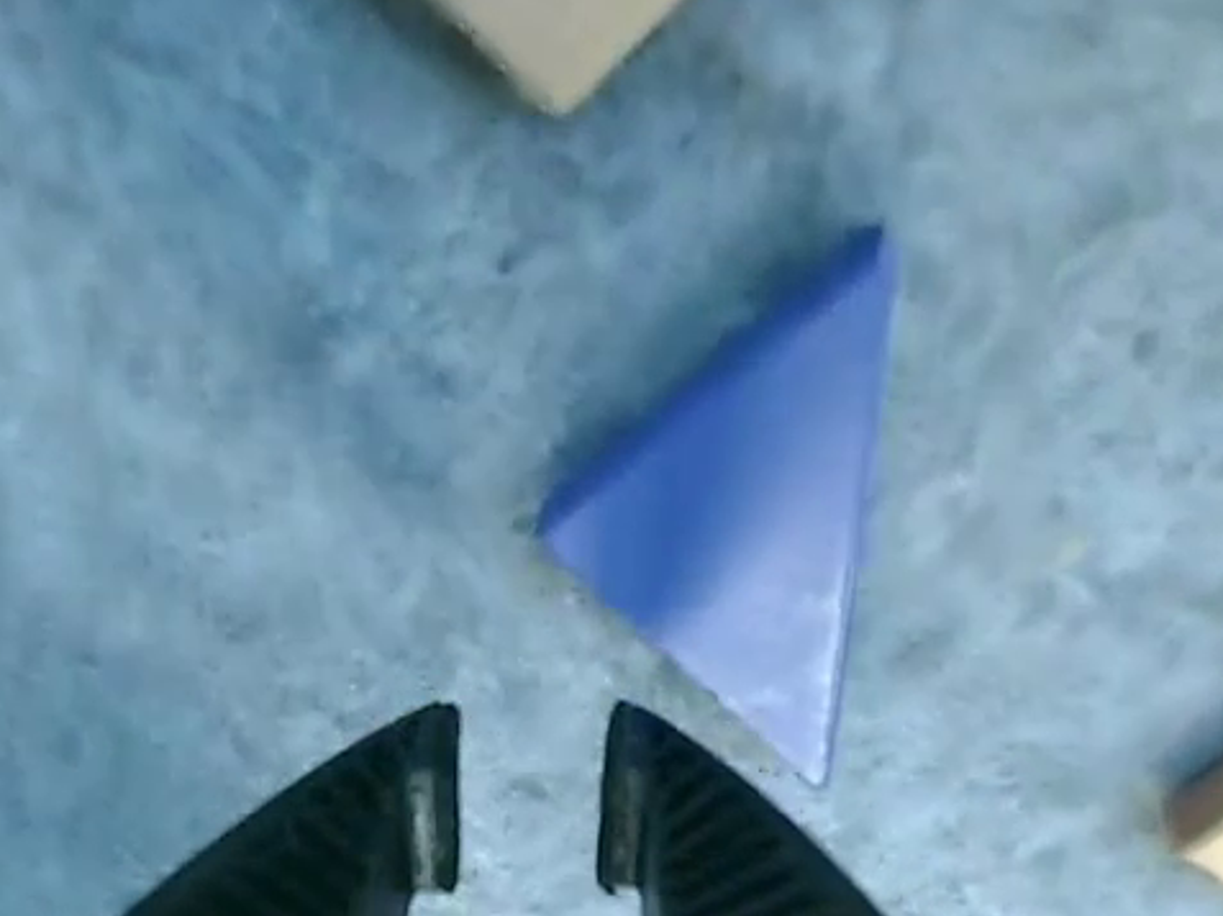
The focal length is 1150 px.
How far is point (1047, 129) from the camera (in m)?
0.11
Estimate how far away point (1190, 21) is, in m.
0.10
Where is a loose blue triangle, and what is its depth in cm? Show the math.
Location: (744, 514)
Edges: (580, 465), (864, 508)
Span in pixels = sqrt((864 - 580)^2 + (508 - 465)^2) = 287 px
True span: about 3.1 cm
Distance from the camera = focal length * true span / span in pixels = 1150 * 3.1 / 287 = 12.4 cm
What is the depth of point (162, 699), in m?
0.15
